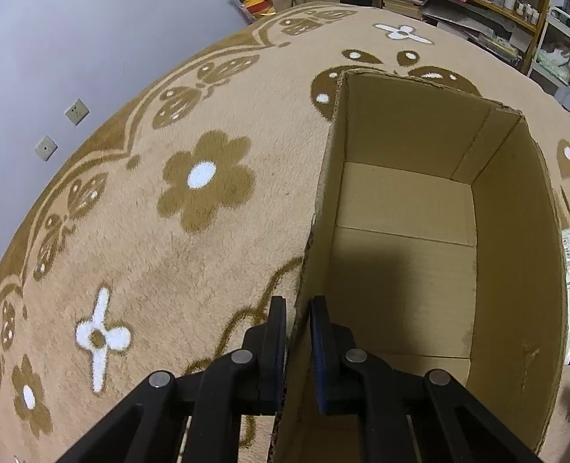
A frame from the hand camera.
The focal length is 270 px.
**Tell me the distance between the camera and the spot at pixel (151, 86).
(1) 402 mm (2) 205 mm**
1

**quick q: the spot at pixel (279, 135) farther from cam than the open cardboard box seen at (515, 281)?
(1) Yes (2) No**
1

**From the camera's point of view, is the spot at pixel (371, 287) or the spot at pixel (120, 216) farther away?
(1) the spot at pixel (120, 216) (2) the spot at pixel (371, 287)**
1

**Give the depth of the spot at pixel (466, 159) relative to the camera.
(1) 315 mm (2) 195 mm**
2

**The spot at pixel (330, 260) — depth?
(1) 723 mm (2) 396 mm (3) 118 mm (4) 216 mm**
4

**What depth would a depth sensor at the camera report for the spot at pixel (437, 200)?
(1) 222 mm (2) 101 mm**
1

